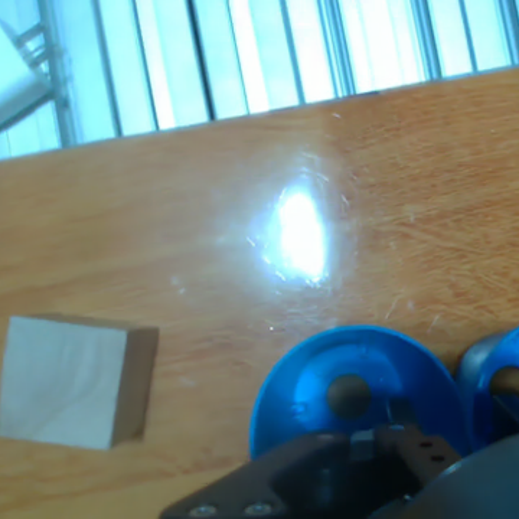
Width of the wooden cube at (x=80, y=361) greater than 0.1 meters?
no
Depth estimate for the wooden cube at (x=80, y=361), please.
0.262 meters.
